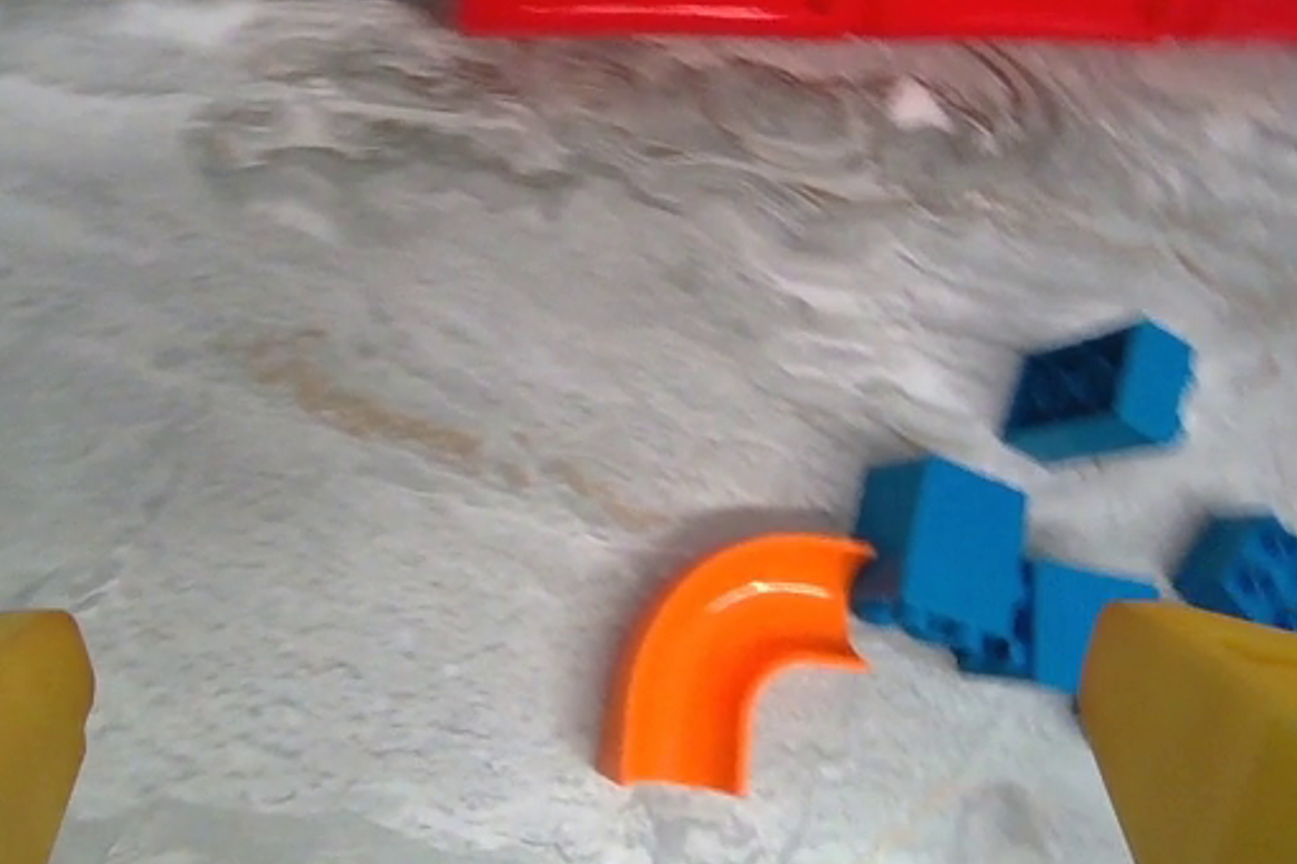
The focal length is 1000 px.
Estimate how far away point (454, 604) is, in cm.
24.7
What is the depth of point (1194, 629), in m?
0.08
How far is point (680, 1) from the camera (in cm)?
27.5
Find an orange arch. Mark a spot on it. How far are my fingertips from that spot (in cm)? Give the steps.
Where the fingertips would meet: at (580, 664), depth ≈ 9.3 cm
Orange arch: at (733, 657), depth ≈ 25.0 cm
Forward = object depth - fingertip depth = 25.0 - 9.3 = 15.7 cm
Right of the fingertips ≈ 4.1 cm
Down from the fingertips ≈ 5.7 cm
Straight-line distance = √(forward² + right² + down²) = √(15.7² + 4.1² + 5.7²) = 17.2 cm
